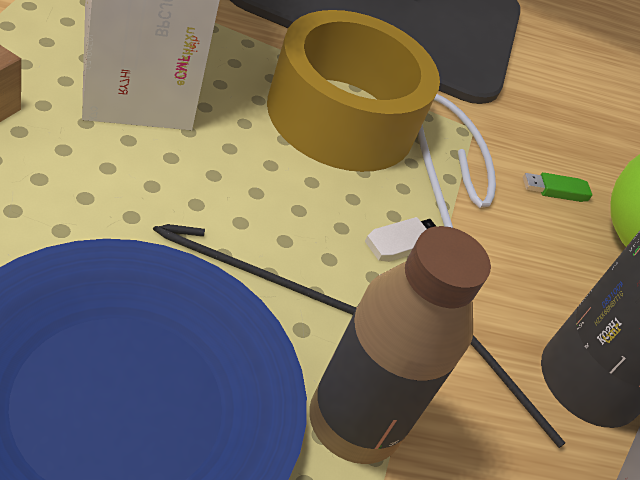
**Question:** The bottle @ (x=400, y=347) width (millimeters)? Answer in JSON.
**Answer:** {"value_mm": 46}

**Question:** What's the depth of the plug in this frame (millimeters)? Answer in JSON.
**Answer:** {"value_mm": 486}

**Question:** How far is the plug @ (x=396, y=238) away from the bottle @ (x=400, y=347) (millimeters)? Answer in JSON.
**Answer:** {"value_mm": 163}

